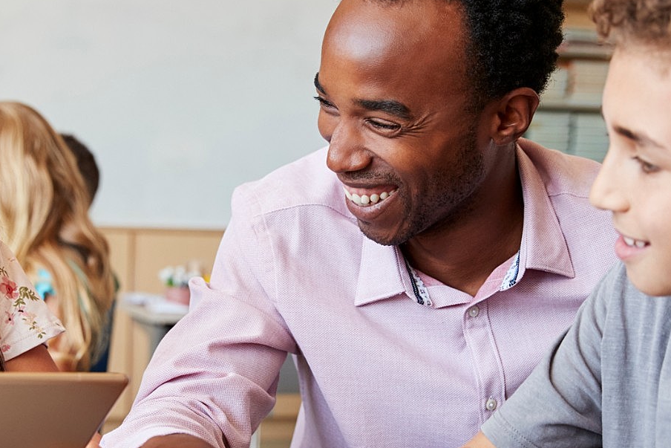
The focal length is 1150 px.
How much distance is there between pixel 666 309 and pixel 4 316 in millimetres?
863

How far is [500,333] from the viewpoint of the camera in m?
1.51

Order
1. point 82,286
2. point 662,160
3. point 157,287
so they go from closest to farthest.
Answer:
point 662,160, point 82,286, point 157,287

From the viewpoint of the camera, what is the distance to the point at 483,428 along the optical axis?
1164mm

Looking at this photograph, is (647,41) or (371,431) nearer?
(647,41)

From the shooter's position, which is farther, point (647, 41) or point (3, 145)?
point (3, 145)

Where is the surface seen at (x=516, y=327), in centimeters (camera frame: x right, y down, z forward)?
(24, 14, 152)

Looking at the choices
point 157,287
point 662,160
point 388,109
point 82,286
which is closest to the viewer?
point 662,160

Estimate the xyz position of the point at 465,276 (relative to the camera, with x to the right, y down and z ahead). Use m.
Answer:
(0.18, 0.07, 1.57)

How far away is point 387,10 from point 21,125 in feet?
5.97

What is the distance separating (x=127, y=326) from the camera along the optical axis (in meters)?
5.71

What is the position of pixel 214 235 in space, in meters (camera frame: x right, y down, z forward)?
(-0.61, 0.06, 5.84)

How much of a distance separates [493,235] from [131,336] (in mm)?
4365

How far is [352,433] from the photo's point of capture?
1503 millimetres

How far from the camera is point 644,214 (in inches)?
35.7

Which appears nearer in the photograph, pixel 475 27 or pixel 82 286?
pixel 475 27

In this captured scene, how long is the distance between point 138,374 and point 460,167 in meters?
4.42

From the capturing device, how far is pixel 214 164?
230 inches

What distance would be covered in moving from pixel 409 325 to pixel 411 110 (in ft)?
0.92

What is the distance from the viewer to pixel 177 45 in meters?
5.75

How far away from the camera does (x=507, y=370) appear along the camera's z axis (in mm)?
1488

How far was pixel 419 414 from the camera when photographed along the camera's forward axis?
4.90 feet

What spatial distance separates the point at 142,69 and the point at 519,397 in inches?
188
